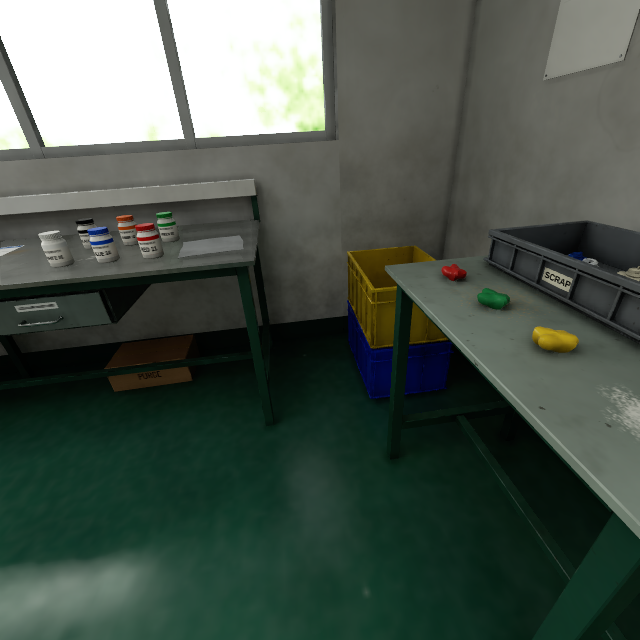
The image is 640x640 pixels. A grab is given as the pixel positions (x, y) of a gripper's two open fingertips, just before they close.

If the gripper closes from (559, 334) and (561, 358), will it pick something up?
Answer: Yes

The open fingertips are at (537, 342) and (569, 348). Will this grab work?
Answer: No

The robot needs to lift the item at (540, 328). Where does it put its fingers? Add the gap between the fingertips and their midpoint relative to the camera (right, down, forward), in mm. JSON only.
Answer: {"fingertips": [[525, 340], [582, 351]], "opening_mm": 81, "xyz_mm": [398, 43, 548]}

